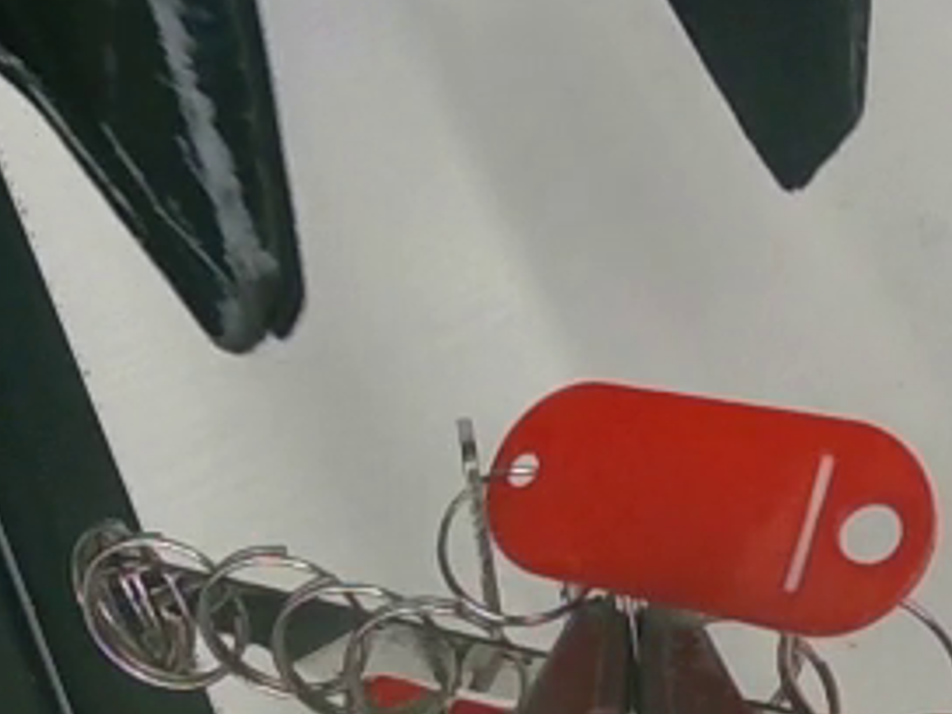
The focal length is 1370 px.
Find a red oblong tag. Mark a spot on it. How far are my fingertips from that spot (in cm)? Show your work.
Where the fingertips would meet: pixel (635, 627), depth ≈ 14.9 cm
Red oblong tag: pixel (726, 509), depth ≈ 13.2 cm
Ahead = object depth - fingertip depth = 13.2 - 14.9 = -1.7 cm
Right of the fingertips ≈ 0.9 cm
Down from the fingertips ≈ -1.3 cm
Total distance = √(ahead² + right² + down²) = √((-1.7)² + 0.9² + (-1.3)²) = 2.3 cm
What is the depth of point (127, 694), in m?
0.338
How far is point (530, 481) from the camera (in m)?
0.143
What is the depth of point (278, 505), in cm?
35.3
